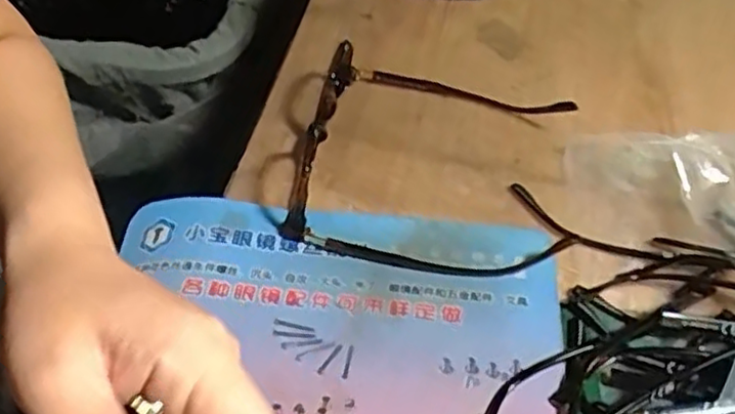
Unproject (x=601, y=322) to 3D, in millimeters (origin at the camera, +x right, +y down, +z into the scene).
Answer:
(119, 58, 356)

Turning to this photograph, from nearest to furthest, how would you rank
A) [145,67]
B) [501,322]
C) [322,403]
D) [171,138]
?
1. [322,403]
2. [501,322]
3. [145,67]
4. [171,138]

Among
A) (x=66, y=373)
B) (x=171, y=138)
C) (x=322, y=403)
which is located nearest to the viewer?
(x=66, y=373)

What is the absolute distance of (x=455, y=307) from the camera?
357 mm

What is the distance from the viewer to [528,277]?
0.368 metres

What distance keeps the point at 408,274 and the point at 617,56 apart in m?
0.245

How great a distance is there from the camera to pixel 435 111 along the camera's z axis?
0.452m

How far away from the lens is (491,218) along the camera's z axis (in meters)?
0.392

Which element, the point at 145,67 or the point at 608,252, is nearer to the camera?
the point at 608,252

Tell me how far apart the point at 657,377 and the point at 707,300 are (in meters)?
0.062

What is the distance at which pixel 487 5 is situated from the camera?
0.512m

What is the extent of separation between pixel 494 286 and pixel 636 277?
0.077m

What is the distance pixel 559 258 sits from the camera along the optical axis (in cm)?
36.5

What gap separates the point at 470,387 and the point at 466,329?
3.0 centimetres

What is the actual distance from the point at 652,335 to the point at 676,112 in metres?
0.178

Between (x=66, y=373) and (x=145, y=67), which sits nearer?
(x=66, y=373)

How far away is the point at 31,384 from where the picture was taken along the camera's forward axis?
0.640 feet

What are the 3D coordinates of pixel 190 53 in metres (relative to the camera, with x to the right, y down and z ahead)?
(-0.160, -0.139, 0.637)

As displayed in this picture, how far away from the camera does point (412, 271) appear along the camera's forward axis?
36.8 centimetres

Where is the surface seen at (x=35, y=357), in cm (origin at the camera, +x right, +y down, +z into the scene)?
(-9.4, 4.3, 19.9)

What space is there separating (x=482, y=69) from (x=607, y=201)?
0.126 m

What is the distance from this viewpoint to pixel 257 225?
1.250 feet

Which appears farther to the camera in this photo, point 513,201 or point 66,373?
point 513,201
